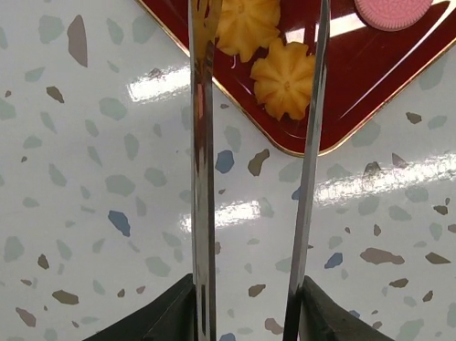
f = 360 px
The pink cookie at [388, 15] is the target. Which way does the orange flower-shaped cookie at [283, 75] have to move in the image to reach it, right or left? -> right
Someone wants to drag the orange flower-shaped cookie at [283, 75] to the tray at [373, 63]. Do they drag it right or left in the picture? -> right
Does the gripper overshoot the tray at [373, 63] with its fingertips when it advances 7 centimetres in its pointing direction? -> no
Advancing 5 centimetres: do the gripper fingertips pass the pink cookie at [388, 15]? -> no
